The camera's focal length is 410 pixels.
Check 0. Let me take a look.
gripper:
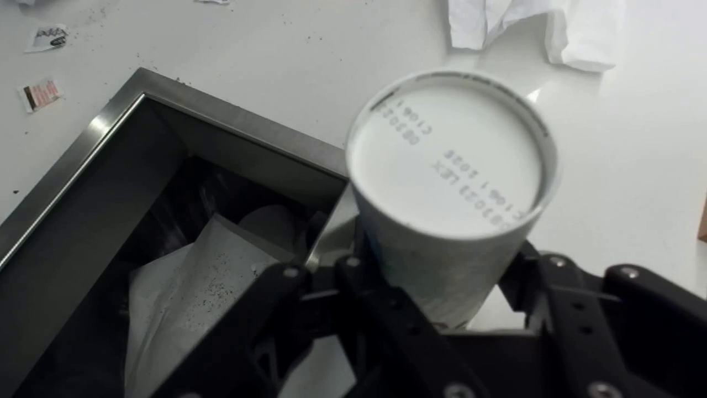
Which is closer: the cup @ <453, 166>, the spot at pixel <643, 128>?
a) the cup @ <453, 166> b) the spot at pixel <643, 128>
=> a
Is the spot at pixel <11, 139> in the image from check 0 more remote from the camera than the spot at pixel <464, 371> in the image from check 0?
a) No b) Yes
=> b
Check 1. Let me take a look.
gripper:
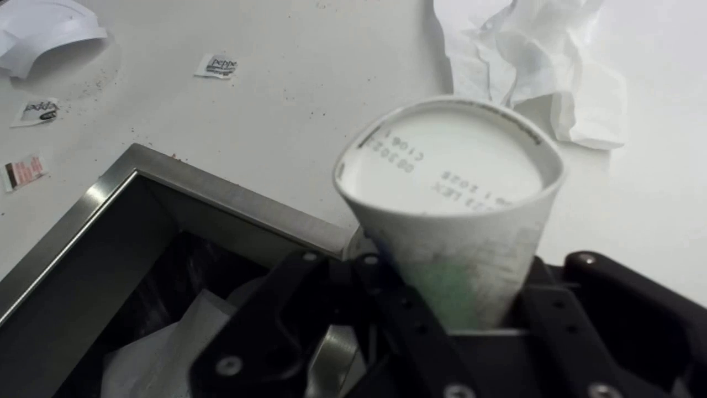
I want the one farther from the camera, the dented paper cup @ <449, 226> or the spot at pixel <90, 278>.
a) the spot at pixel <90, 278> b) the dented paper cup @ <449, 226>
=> a
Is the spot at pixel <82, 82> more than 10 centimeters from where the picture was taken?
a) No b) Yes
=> b
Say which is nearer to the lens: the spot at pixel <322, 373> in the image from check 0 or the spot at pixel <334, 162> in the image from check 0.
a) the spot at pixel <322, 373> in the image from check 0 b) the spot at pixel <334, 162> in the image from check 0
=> a
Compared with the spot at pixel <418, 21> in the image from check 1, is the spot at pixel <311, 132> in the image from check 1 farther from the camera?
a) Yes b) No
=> b
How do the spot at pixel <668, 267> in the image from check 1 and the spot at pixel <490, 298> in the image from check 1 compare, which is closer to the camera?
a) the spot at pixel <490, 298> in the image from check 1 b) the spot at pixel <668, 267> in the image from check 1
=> a
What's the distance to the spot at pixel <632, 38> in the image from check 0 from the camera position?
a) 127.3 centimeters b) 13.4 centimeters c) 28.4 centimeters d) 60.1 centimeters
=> c
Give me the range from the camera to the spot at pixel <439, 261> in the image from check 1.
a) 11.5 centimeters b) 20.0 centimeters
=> a
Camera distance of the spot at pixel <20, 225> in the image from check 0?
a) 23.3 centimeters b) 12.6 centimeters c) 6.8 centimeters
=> a
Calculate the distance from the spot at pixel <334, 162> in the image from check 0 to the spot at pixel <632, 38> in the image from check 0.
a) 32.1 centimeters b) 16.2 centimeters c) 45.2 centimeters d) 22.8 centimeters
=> d
